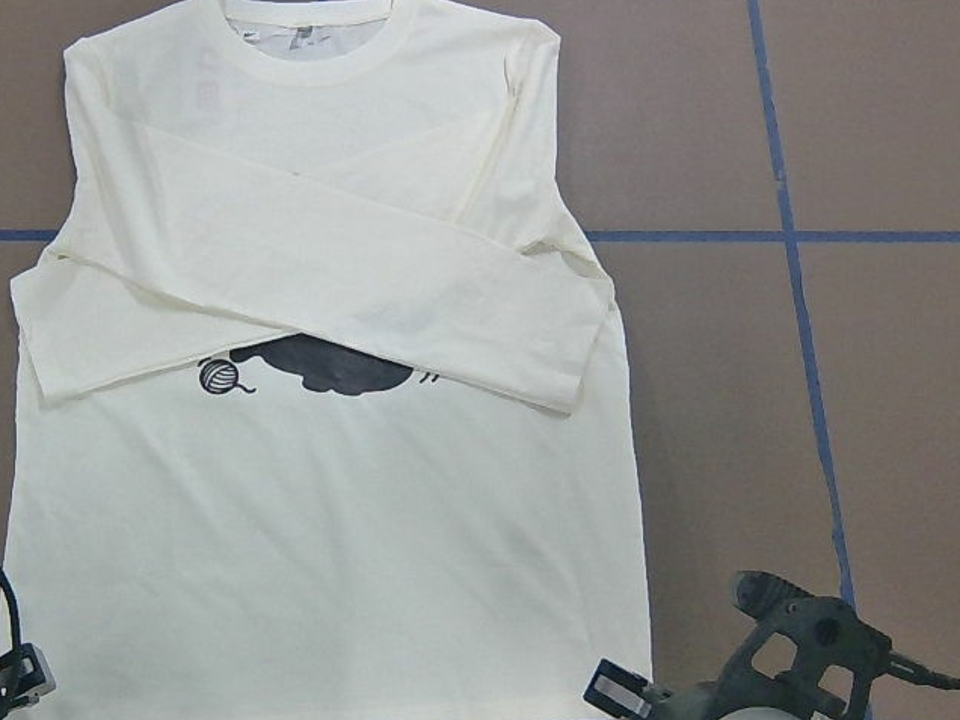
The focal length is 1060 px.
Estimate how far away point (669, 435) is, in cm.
84.1
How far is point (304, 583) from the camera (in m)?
0.793
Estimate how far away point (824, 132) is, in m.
0.941
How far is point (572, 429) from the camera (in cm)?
83.4
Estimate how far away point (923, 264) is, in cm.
89.6
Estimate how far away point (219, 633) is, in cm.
78.0
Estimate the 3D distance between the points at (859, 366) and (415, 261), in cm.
37.2
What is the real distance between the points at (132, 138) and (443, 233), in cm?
28.6
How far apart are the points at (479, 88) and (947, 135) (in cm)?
41.7
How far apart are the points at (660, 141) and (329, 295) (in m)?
0.332
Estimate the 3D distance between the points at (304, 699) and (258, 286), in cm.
33.0
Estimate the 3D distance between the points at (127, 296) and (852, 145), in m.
0.648
